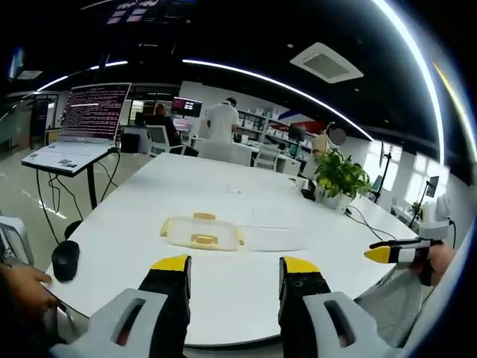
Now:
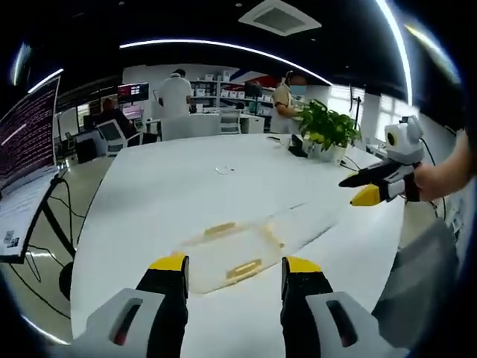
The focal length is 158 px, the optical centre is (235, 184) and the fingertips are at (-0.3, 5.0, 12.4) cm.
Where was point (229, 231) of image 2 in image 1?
[210, 222]
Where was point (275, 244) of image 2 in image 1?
[237, 239]
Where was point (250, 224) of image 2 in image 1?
[228, 224]
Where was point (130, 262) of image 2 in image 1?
[134, 223]
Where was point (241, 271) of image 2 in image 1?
[201, 240]
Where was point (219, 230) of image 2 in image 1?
[203, 217]
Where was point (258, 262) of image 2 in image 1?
[214, 239]
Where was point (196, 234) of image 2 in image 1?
[188, 216]
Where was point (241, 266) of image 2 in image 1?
[201, 235]
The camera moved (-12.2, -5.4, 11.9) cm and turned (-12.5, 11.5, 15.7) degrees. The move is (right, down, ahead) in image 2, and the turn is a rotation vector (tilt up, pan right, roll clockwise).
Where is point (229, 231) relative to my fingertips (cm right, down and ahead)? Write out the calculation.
Match in image 1: (210, 222)
Lens distortion: small
Corrected for the turn = (210, 222) rotated by (12.5, -11.5, -15.7) degrees = (185, 198)
Parallax in x = 185 − 229 = -44 px
Pixels from centre = 185 − 235 = -50 px
Depth = (focal length × move right − pixels from centre × move ahead) / parallax = (158 × (-12.2) − (-50) × 11.9) / (-44) = (-1927.6 − (-595)) / (-44) = -1332.6 / (-44) = 30.3 cm
Right of the camera ≈ -1.2 cm
Down from the camera ≈ 9.2 cm
From the fingertips = (right, down, depth) − fingertips = (-1.2, 9.2, 30.3) − (-0.3, 5.0, 12.4) = (-0.9, 4.2, 17.9) cm
Between the fingers? no
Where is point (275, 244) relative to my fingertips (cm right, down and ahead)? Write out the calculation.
Match in image 1: (237, 239)
Lens distortion: small
Corrected for the turn = (237, 239) rotated by (12.5, -11.5, -15.7) degrees = (216, 205)
Parallax in x = 216 − 275 = -59 px
Pixels from centre = 216 − 235 = -19 px
Depth = (focal length × move right − pixels from centre × move ahead) / parallax = (158 × (-12.2) − (-19) × 11.9) / (-59) = (-1927.6 − (-226.1)) / (-59) = -1701.5 / (-59) = 28.8 cm
Right of the camera ≈ 7.8 cm
Down from the camera ≈ 11.6 cm
From the fingertips = (right, down, depth) − fingertips = (7.8, 11.6, 28.8) − (-0.3, 5.0, 12.4) = (8.1, 6.6, 16.4) cm
Between the fingers? no
